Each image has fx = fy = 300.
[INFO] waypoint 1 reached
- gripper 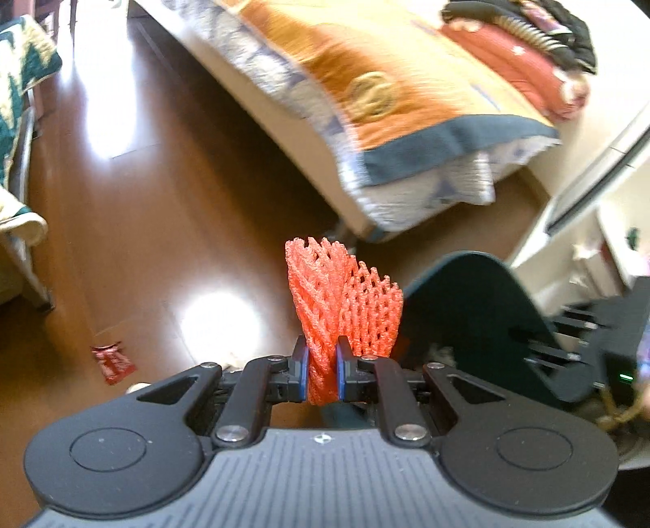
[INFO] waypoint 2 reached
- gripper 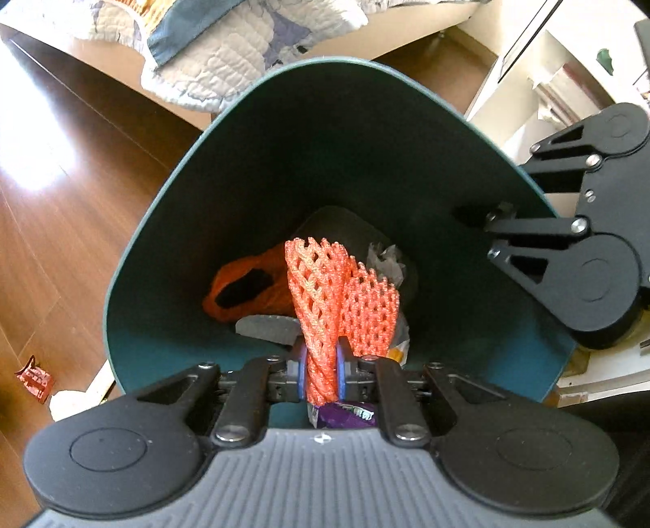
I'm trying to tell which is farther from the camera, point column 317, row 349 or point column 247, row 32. Point column 247, row 32.
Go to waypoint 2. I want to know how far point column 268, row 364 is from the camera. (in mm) 95 mm.
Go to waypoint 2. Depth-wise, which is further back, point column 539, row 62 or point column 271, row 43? Point column 539, row 62.
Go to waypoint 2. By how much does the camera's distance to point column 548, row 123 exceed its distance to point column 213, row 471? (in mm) 229 mm.
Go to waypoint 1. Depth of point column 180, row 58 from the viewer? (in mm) 925 mm.
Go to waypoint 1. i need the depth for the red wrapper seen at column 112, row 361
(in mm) 386 mm.
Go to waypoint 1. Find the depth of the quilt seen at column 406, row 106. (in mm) 314 mm.
